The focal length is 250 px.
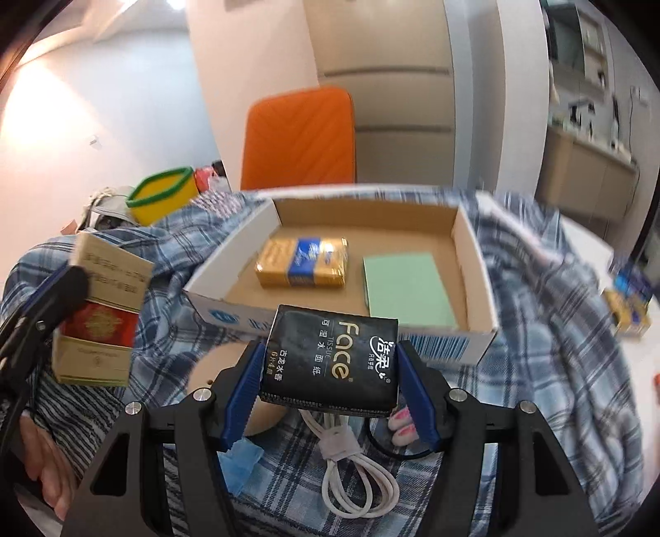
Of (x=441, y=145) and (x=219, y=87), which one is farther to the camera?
(x=219, y=87)

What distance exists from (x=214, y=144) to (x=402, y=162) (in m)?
3.01

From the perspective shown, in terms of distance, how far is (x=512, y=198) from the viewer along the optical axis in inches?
12.39

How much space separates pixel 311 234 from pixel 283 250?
6.6 centimetres

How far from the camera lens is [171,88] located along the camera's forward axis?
193.5 centimetres

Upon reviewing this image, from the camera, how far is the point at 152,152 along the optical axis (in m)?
2.08

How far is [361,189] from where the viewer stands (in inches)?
15.86

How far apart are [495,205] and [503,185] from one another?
88.2cm

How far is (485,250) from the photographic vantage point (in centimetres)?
24.5

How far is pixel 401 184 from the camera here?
39.30 inches

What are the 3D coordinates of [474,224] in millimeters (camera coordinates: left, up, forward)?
(-186, 69, 282)

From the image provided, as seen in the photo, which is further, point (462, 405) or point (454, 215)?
point (454, 215)

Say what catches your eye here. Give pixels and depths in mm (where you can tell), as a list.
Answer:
- cardboard tray [474,264]: 188 mm
- round tan disc [215,368]
- green sheet [406,289]: 213 mm
- plaid cloth [549,314]
- white cable [351,479]
- black tissue pack [330,359]: 106 mm

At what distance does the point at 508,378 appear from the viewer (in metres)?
0.14

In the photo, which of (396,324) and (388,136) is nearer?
(396,324)

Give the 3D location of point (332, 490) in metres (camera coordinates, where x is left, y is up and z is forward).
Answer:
(-0.001, -0.127, 0.113)

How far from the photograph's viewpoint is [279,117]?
1.826 feet

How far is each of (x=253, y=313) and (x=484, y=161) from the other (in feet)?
4.55
